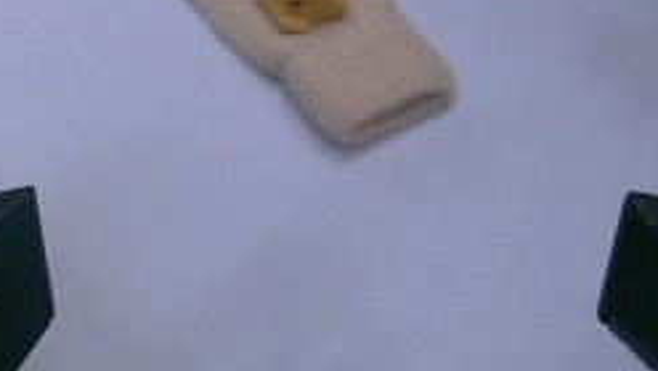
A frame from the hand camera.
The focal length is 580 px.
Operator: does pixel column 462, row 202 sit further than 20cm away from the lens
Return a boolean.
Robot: true
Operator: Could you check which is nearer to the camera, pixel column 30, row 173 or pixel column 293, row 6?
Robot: pixel column 30, row 173
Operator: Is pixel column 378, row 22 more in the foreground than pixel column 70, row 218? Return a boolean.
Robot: false
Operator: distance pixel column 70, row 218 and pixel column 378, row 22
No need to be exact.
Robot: approximately 17cm
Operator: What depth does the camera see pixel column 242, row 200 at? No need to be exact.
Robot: approximately 25cm
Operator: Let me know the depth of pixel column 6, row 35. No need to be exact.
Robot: approximately 29cm
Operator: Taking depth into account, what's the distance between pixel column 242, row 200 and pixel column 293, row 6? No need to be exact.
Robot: approximately 10cm
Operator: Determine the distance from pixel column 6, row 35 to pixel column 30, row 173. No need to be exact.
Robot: approximately 9cm
